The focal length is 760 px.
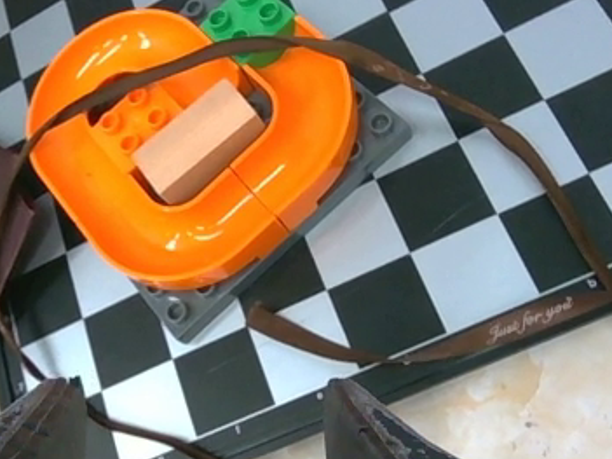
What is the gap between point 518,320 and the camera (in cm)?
27.7

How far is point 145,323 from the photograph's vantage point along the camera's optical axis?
32.1cm

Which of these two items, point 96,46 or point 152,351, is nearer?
point 152,351

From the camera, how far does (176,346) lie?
12.33 inches

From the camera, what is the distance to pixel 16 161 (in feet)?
1.093

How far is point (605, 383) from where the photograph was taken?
28.7 cm

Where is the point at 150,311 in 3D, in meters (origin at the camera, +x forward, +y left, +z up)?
(0.323, 0.068, -0.036)

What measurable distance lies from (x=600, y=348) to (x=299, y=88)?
153mm

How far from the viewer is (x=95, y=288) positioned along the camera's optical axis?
33.4 cm

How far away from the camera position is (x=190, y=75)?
12.80 inches

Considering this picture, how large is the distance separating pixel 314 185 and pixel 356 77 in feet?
0.216

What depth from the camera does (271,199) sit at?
11.72 inches

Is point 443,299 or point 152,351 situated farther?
point 152,351

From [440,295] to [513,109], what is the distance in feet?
0.265

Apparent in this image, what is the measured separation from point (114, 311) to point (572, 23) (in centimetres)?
22.3

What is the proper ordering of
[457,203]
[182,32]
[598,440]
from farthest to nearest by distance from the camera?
1. [182,32]
2. [457,203]
3. [598,440]

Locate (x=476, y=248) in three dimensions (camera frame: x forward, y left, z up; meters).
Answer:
(0.296, -0.064, -0.008)

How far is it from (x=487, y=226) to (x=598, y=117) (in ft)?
0.190

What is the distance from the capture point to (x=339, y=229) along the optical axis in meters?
0.313

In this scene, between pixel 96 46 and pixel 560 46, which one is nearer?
pixel 560 46

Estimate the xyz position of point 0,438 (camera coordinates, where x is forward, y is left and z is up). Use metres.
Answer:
(0.100, 0.043, -0.029)

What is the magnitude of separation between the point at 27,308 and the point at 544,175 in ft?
0.756

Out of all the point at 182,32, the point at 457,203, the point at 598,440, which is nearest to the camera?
the point at 598,440
